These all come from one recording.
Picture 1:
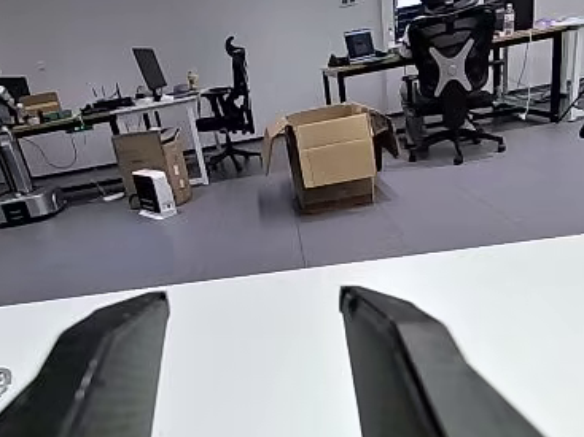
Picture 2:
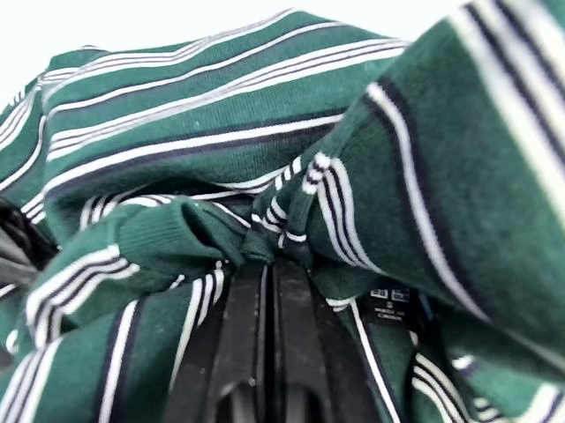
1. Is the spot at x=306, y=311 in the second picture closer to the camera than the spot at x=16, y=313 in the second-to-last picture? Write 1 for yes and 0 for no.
1
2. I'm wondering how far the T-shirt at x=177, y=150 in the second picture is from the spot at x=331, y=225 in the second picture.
Roughly 56 mm.
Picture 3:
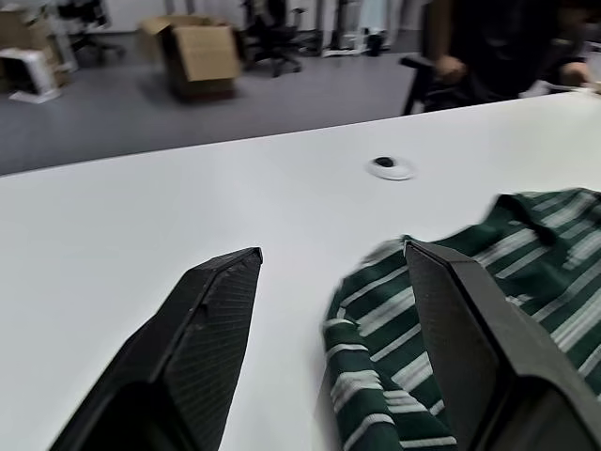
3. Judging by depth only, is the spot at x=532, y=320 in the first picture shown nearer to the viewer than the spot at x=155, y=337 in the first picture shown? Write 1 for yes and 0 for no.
0
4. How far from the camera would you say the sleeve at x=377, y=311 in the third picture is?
Roughly 221 mm.
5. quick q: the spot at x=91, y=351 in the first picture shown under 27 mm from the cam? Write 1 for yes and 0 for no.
0
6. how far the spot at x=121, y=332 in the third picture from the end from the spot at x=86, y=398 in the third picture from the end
Roughly 14 mm.
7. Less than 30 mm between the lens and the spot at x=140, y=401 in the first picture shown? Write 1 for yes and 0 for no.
0
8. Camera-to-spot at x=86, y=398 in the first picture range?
Roughly 61 mm.
